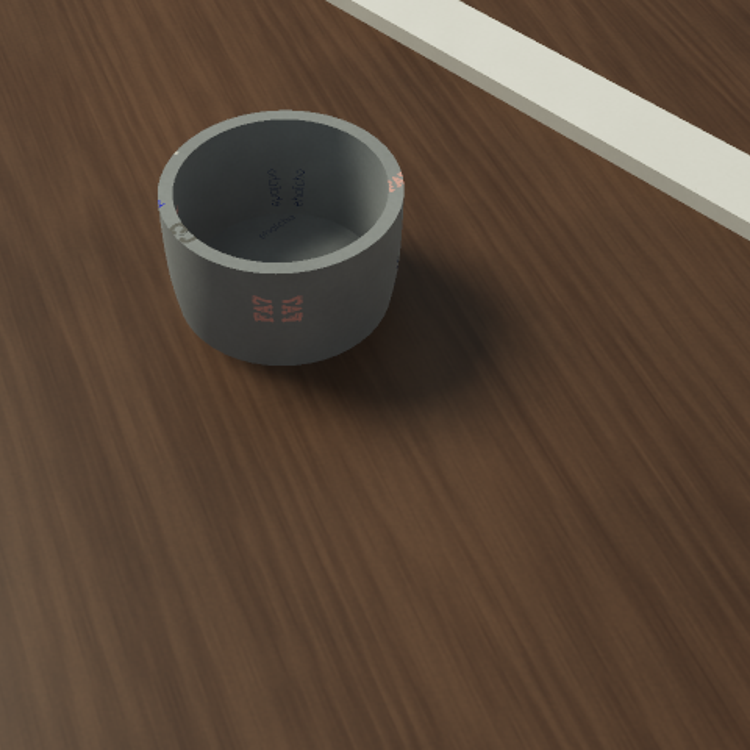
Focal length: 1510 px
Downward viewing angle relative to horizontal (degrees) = 48
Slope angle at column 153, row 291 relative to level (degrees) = 0
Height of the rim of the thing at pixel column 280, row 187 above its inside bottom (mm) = 21
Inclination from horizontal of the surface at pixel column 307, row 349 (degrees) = 82
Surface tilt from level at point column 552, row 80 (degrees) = 0
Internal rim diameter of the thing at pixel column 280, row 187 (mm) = 37
